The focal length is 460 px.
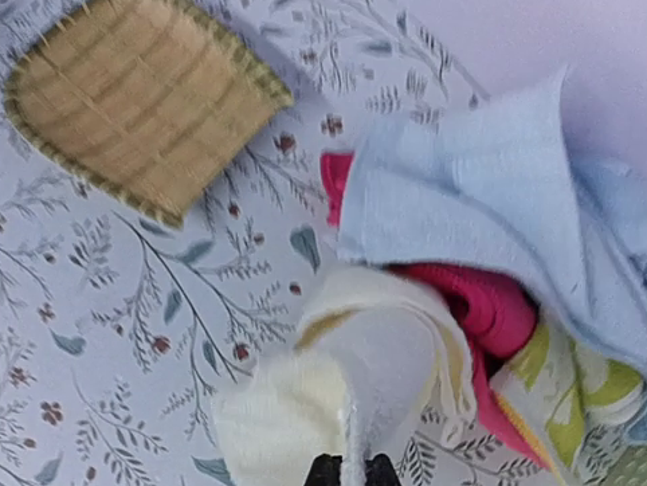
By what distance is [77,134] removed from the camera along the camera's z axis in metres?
0.298

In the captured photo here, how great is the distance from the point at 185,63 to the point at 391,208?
0.196 metres

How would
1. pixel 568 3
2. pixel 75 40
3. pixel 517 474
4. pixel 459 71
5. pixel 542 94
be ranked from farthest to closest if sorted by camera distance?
pixel 459 71 → pixel 75 40 → pixel 517 474 → pixel 568 3 → pixel 542 94

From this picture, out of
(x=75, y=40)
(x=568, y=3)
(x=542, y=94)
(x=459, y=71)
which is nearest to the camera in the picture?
(x=542, y=94)

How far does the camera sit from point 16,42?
13.15 inches

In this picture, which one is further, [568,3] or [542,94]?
[568,3]

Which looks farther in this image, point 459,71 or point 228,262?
point 459,71

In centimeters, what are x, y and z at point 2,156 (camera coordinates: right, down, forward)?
(-25.9, -6.8, 30.2)

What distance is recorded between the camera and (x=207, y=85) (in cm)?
31.9

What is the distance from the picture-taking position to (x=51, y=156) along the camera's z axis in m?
0.271

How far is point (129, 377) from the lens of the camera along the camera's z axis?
272mm

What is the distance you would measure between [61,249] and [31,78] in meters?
0.142

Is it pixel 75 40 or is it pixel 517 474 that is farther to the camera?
pixel 75 40

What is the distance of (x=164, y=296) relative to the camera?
0.954 feet

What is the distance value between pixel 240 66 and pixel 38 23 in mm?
227

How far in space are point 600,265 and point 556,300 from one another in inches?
2.63

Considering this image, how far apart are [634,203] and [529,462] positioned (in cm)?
20.8

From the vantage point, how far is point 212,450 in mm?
266

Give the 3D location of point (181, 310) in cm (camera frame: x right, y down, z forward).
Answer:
(-9.3, 4.4, 29.0)

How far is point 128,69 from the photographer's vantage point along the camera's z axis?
12.96 inches

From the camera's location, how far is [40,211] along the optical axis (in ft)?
0.967

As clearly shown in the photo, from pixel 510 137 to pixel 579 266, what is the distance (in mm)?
81

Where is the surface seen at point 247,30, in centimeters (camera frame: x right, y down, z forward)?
(-6.7, -18.3, 36.4)
